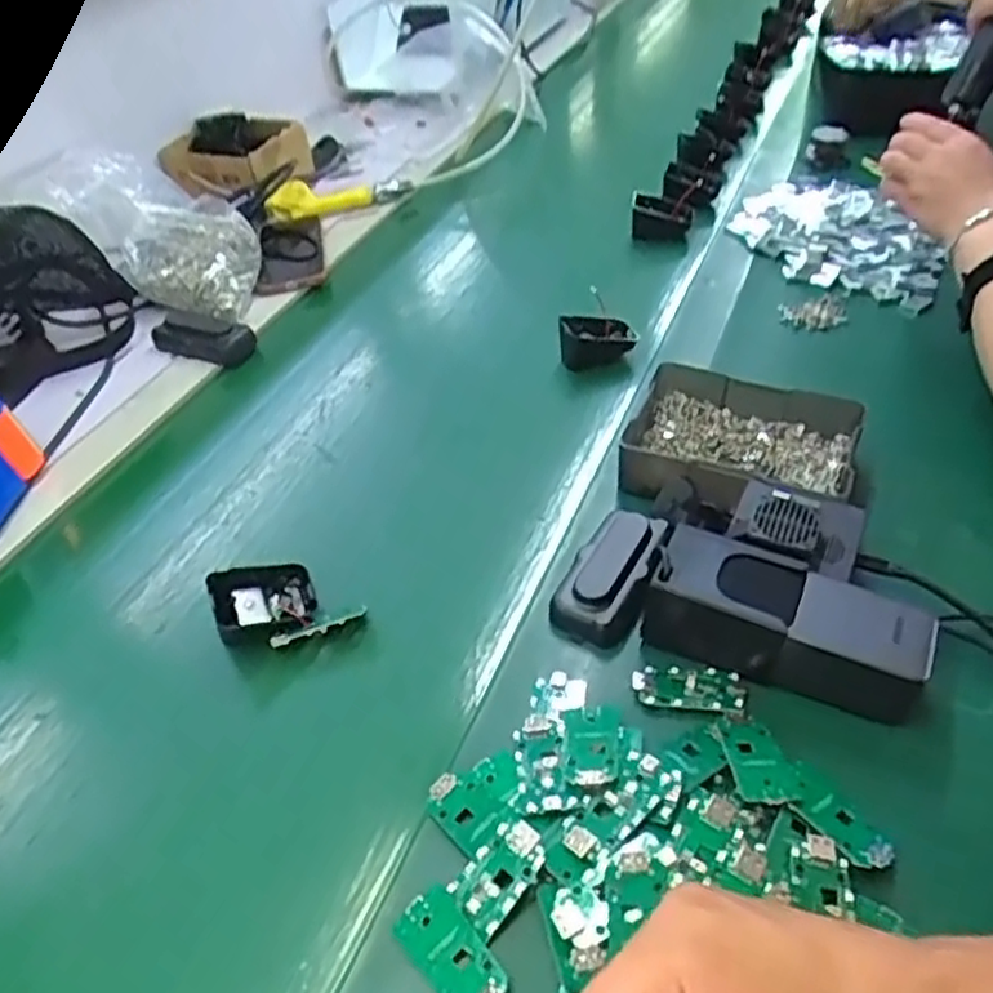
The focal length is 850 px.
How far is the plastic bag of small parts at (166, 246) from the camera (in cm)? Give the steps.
Edge pixels: (45, 179), (255, 286)
Real span ≈ 25.5 cm
Span in the image = √((255 − 45)² + (286 − 179)²) = 236 px
Distance from the camera = focal length × real span / span in the image = 850 × 25.5 / 236 = 91.8 cm
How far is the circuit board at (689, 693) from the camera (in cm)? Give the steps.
Edge pixels: (631, 683), (747, 694)
Real span ≈ 7.0 cm
Span in the image = √((747 − 631)² + (694 − 683)²) = 117 px
Distance from the camera = focal length × real span / span in the image = 850 × 7.0 / 117 = 50.9 cm
